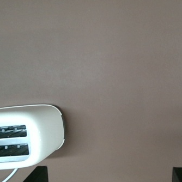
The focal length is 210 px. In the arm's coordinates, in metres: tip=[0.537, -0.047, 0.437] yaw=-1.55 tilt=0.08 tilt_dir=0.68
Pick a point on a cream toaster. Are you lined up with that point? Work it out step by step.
Cream toaster: pixel (4, 143)
Spot straight below the gripper: (127, 118)
Error right in the picture ~ -0.286 m
Error up in the picture ~ -0.042 m
Picture right, in the arm's axes = (cos(yaw), sin(yaw)) = (cos(-1.55), sin(-1.55)) = (0.021, -1.000)
Picture up, in the arm's axes = (-sin(yaw), cos(yaw)) = (1.000, 0.021)
Move = error right * picture right + error up * picture up = -0.286 * (0.021, -1.000) + (-0.042) * (1.000, 0.021) = (-0.048, 0.285) m
Goal = tip + move = (0.537, -0.047) + (-0.048, 0.285) = (0.489, 0.238) m
Distance to move = sqrt((-0.048)**2 + 0.285**2) = 0.289 m
Lined up (within 0.02 m)? 0.289 >= 0.02, so no
